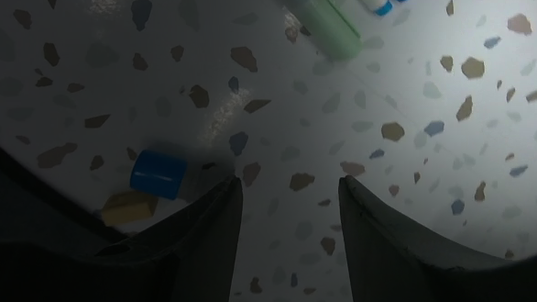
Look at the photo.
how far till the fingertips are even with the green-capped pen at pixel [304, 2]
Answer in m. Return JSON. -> {"value_m": 0.123}
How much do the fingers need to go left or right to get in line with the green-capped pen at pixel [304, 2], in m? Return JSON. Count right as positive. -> {"right_m": 0.008}
